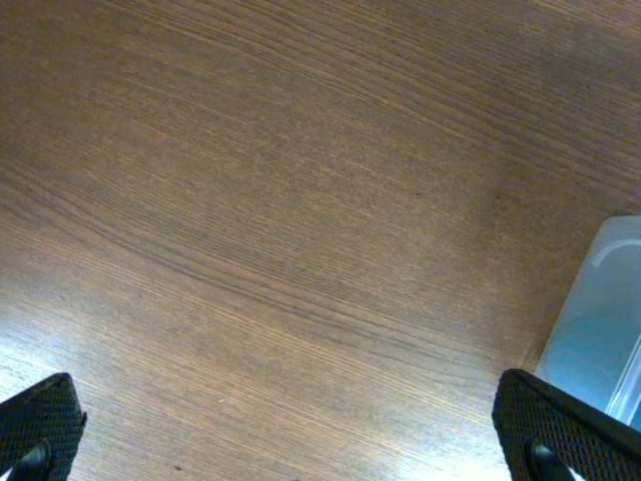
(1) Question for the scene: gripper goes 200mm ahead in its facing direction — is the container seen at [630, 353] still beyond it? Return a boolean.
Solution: false
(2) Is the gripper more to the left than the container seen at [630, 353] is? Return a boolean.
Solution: true
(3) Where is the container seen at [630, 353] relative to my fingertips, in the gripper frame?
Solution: right: 166mm, down: 68mm and forward: 93mm
